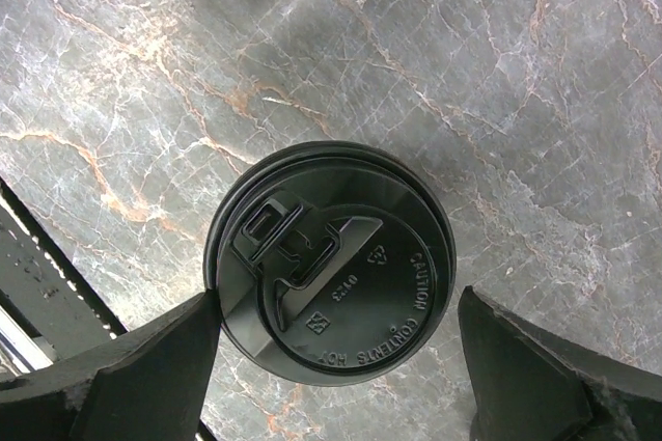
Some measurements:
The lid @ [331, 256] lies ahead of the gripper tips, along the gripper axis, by 0.01 m.
